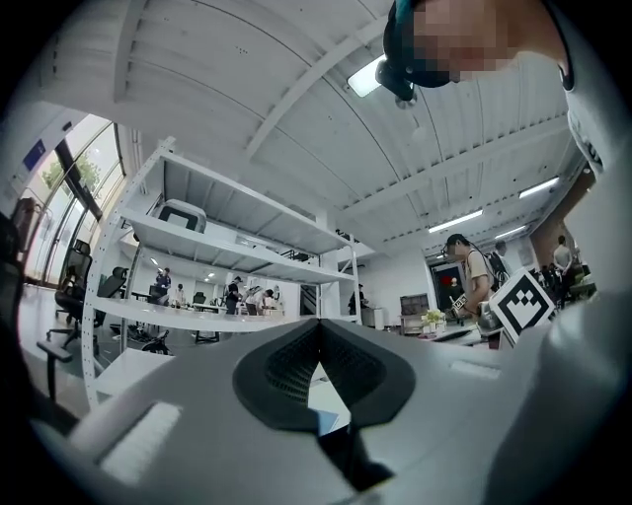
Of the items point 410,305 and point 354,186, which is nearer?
point 354,186

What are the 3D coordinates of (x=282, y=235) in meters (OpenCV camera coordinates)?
(-0.362, -0.167, 1.516)

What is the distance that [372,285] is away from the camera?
4714 mm

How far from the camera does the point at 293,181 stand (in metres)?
2.02

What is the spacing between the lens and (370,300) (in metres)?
4.59

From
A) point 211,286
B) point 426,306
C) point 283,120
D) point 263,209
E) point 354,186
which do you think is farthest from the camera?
point 211,286

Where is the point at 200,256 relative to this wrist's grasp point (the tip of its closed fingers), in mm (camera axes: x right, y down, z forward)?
(-861, -12, 816)

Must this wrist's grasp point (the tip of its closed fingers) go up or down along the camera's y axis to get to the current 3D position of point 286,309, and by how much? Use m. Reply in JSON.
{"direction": "down", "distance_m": 1.469}

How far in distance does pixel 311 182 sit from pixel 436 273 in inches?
241.54

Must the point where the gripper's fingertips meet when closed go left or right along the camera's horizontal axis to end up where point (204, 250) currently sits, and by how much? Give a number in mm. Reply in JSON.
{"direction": "left", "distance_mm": 702}

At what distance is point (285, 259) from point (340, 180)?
1.64 meters

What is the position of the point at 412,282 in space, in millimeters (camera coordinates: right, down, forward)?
(2950, 982, 4161)

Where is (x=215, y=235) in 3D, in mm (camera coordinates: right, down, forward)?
(-3309, -522, 4273)

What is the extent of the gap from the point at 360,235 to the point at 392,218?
79.3 centimetres

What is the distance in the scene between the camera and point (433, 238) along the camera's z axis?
3795mm

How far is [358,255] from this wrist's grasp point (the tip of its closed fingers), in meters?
4.53

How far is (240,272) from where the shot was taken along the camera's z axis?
4.125 feet

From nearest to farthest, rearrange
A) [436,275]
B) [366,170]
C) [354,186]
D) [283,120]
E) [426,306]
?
[283,120] → [366,170] → [354,186] → [426,306] → [436,275]

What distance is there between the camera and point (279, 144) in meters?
1.50

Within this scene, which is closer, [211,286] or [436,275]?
[436,275]

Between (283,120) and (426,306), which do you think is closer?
(283,120)

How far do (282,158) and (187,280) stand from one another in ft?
21.64

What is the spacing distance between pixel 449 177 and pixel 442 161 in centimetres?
41.1

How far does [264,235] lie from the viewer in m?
1.50

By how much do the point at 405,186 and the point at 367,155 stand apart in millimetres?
803

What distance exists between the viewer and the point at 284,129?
132.9 cm

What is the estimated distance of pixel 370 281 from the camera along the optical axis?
4773 millimetres
